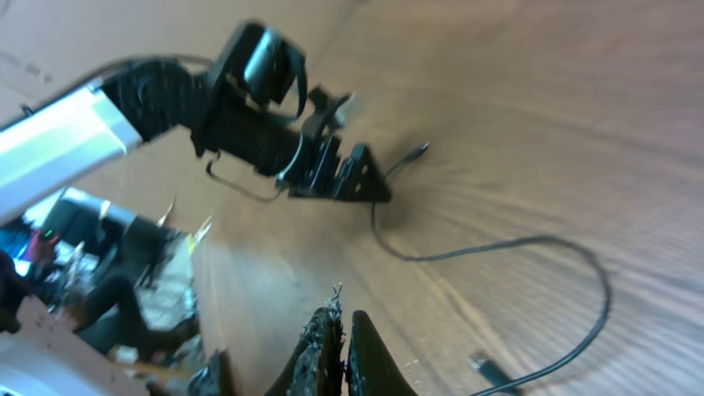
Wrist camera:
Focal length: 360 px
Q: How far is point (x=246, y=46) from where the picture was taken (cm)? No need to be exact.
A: 32
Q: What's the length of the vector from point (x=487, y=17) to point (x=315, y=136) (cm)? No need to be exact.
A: 35
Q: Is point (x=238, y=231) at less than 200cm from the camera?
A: Yes.
